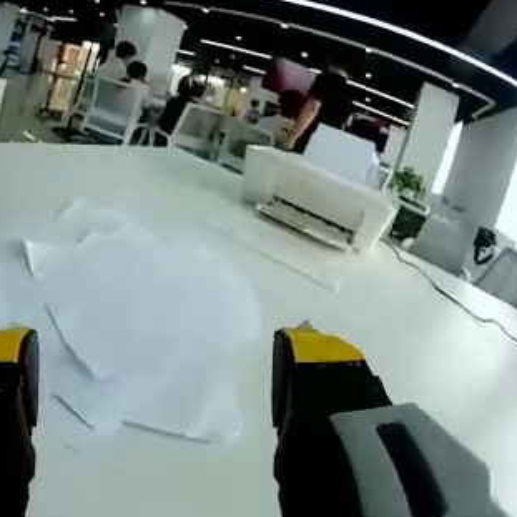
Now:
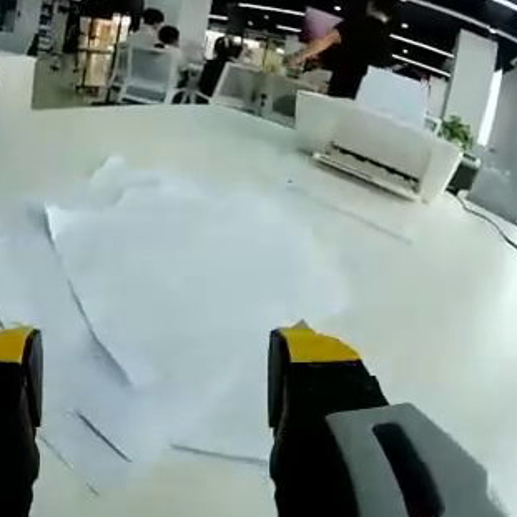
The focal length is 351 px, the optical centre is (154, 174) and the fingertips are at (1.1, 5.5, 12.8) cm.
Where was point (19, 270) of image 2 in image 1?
[5, 292]
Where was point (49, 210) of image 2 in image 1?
[27, 243]
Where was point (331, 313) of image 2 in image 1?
[259, 347]
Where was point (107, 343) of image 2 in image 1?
[77, 351]
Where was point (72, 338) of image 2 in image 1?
[51, 346]
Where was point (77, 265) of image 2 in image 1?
[53, 292]
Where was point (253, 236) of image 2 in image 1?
[194, 277]
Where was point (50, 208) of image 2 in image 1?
[28, 241]
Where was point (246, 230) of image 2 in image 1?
[188, 271]
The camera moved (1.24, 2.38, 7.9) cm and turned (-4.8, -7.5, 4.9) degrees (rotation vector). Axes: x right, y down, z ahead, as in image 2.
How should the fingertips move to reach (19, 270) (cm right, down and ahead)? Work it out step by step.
In image 1: (5, 292)
Lens distortion: too large to triangulate
Depth by eye ~ 24.4 cm
Right of the camera ~ -10.2 cm
Down from the camera ~ 7.2 cm
From the fingertips = (right, down, depth) - fingertips = (-10.2, 7.2, 24.4) - (1.1, 5.5, 12.8) = (-11.3, 1.7, 11.6) cm
Between the fingers? no
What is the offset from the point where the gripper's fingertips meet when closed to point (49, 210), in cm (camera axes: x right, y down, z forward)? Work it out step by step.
In image 1: (27, 243)
Lens distortion: too large to triangulate
Depth by eye ~ 31.8 cm
Right of the camera ~ -9.9 cm
Down from the camera ~ 3.4 cm
From the fingertips = (right, down, depth) - fingertips = (-9.9, 3.4, 31.8) - (1.1, 5.5, 12.8) = (-11.0, -2.1, 19.0) cm
Between the fingers? no
